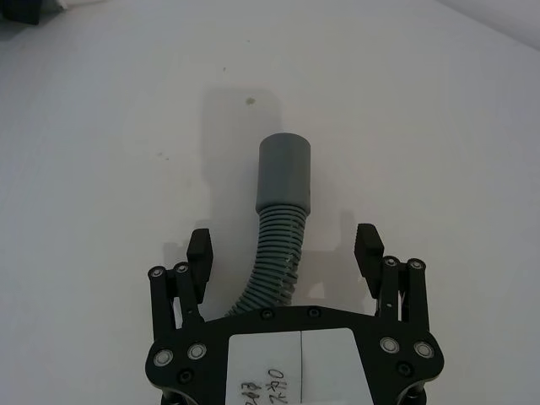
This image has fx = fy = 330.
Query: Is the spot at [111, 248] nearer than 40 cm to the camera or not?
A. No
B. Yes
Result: B
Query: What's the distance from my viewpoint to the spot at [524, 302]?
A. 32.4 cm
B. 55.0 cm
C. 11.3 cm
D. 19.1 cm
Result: D
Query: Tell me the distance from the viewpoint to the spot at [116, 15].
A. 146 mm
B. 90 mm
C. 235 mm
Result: C
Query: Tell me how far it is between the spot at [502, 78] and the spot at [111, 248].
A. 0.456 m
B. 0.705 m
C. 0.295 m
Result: C
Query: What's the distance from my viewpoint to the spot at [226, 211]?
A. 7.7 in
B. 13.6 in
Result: A
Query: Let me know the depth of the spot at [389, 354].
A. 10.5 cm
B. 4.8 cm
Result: A
